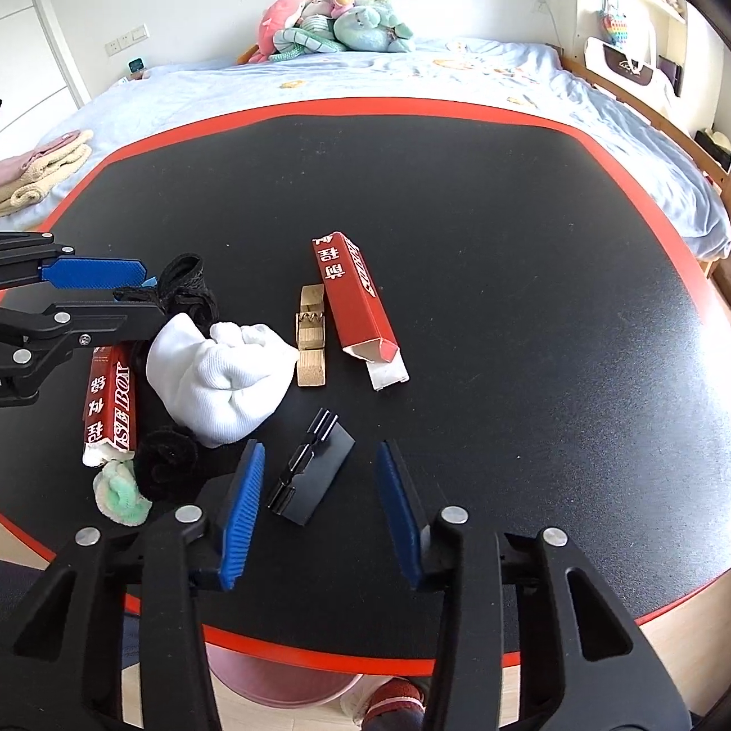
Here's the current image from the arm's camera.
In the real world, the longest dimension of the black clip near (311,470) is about 3.9 cm.
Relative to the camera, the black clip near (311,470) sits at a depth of 11.5 cm.
